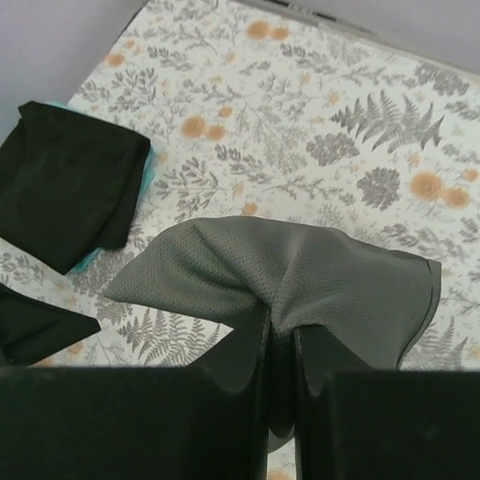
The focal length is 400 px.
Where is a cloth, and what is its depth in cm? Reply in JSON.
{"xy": [57, 193], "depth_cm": 57.1}
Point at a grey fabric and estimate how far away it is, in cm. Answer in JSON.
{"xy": [215, 269], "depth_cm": 14.1}
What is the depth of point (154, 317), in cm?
53.2
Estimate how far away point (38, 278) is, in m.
0.583
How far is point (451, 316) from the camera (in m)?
0.467
